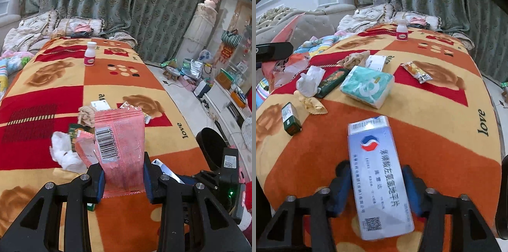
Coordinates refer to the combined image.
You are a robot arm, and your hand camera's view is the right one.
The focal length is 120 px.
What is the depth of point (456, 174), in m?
0.112
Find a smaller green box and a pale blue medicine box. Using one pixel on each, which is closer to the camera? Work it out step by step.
Smaller green box: pixel (291, 120), depth ~ 15.9 cm
Pale blue medicine box: pixel (376, 174), depth ~ 10.5 cm
Depths: 10.5 < 15.9
Closer to the camera: pale blue medicine box
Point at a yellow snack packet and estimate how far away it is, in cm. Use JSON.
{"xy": [416, 71], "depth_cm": 19.2}
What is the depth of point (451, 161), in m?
0.121
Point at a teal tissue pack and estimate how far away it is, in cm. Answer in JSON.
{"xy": [368, 87], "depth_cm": 14.9}
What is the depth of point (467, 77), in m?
0.209
